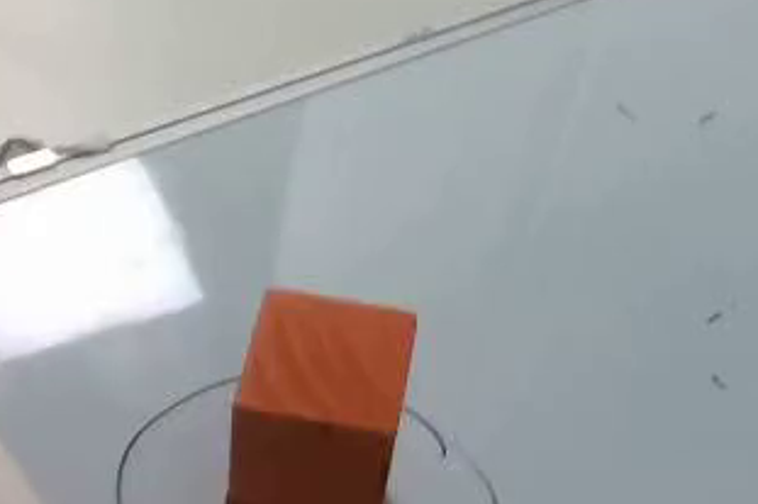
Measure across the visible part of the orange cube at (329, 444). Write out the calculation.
Physical size ≈ 4.8 cm
Edges: (231, 426), (392, 456)
Apparent size = sqrt((392 - 231)^2 + (456 - 426)^2) = 164 px
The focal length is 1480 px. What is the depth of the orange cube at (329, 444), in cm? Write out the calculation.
Depth = focal length * physical size / apparent size = 1480 * 4.8 / 164 = 43.3 cm
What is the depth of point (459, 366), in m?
0.59
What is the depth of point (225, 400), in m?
0.56
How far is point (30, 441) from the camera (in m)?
0.53
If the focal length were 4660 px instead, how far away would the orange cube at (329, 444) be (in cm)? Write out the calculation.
Depth = focal length * physical size / apparent size = 4660 * 4.8 / 164 = 136.4 cm
